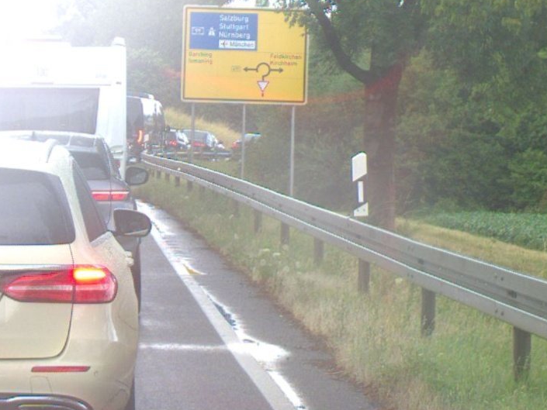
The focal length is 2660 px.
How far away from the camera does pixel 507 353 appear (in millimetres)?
17524

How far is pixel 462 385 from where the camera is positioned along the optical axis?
14814mm

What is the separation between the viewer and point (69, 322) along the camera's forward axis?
426 inches

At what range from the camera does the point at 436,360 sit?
16400 mm

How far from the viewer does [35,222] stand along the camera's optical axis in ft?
35.5

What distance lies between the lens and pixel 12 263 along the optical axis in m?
10.8

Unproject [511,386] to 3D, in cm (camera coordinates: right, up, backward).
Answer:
(136, -104, -1542)

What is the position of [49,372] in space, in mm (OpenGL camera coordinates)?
(-912, -678, -10794)

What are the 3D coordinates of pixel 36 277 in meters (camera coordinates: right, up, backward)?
(-0.97, -0.29, -10.82)

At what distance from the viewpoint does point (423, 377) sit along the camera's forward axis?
1534 cm

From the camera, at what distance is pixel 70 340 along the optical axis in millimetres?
10819

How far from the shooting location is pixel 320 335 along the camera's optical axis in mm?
20478
